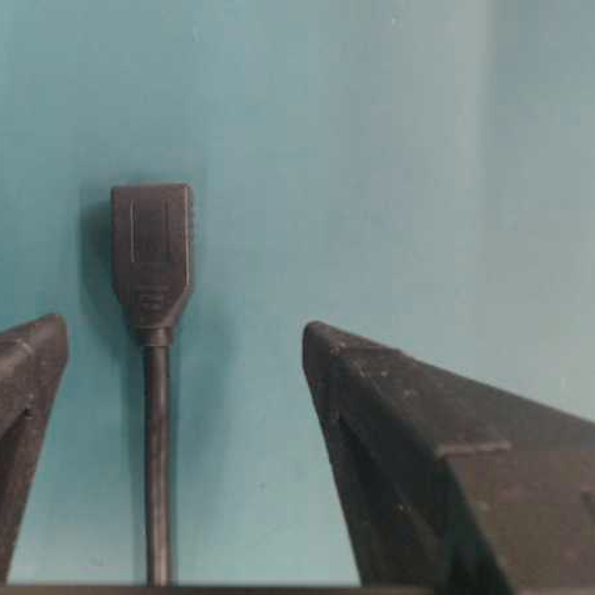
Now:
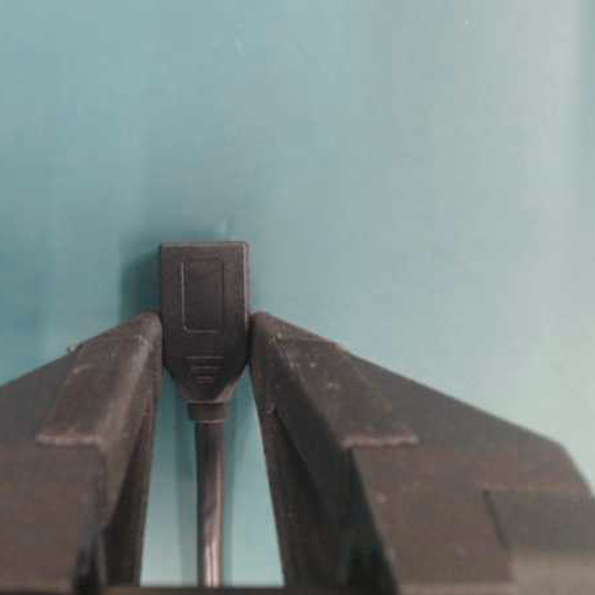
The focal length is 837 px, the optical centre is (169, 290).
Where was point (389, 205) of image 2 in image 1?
[336, 184]
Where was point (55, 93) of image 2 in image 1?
[47, 82]
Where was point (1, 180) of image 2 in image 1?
out of view
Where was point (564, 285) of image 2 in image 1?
[489, 256]
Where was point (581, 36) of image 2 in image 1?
[497, 44]
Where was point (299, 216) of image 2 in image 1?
[257, 192]
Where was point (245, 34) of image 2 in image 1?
[212, 37]
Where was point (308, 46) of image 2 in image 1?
[265, 48]
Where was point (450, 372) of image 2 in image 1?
[390, 332]
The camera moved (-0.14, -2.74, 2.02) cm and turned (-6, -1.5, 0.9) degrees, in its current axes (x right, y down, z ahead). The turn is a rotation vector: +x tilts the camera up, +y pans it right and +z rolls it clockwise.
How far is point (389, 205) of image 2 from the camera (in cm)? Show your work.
Same point in image 1: (336, 184)
Lens distortion: small
Corrected for the turn = (336, 184) rotated by (6, 1.5, -0.9) degrees = (360, 90)
Disparity in y = 90 - 205 = -115 px
Pixels from centre = 90 - 290 = -200 px
Depth = (focal length * move down - pixels from centre * move ahead) / disparity = (837 * (-2.74) - (-200) * 2.02) / (-115) = (-2293.38 - (-404)) / (-115) = -1889.38 / (-115) = 16.4 cm
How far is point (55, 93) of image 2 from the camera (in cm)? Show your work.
Same point in image 1: (47, 82)
Lens distortion: small
Corrected for the turn = (47, 82) rotated by (6, 1.5, -0.9) degrees = (62, -11)
Disparity in y = -11 - 93 = -104 px
Pixels from centre = -11 - 290 = -301 px
Depth = (focal length * move down - pixels from centre * move ahead) / disparity = (837 * (-2.74) - (-301) * 2.02) / (-104) = (-2293.38 - (-608.02)) / (-104) = -1685.36 / (-104) = 16.2 cm
